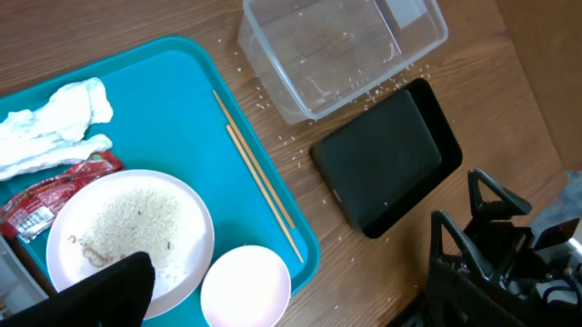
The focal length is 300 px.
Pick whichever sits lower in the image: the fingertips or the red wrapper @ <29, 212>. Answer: The fingertips.
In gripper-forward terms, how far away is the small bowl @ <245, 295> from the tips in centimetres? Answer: Approximately 22.3 cm.
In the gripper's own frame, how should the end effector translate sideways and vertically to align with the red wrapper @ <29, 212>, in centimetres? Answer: 29.6 cm to the left / 12.2 cm down.
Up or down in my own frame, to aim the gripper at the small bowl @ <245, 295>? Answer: Down.
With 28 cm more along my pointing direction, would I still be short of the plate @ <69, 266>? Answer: No.
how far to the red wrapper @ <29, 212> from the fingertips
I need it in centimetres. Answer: Approximately 37.7 cm.
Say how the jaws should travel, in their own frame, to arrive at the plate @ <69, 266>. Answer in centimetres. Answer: 26.2 cm to the left / 18.8 cm down / 18.5 cm forward.
